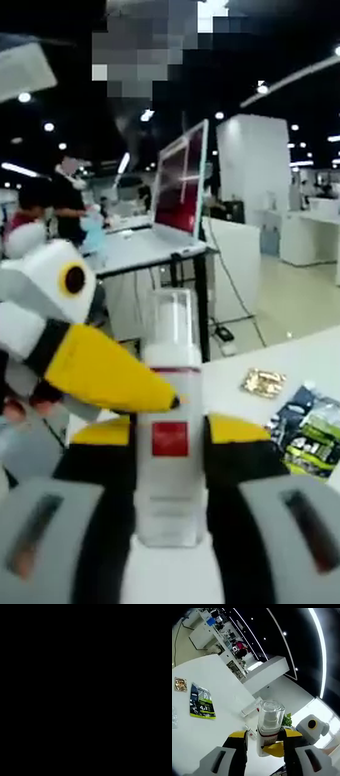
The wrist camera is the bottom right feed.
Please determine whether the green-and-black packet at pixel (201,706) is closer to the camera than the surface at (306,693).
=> Yes.
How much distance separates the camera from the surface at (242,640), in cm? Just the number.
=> 530.2
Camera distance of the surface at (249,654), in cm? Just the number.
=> 534.7
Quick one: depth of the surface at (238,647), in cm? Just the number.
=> 410.5
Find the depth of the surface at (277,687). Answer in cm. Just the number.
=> 367.6
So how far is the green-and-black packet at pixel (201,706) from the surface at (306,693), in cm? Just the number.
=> 335.3
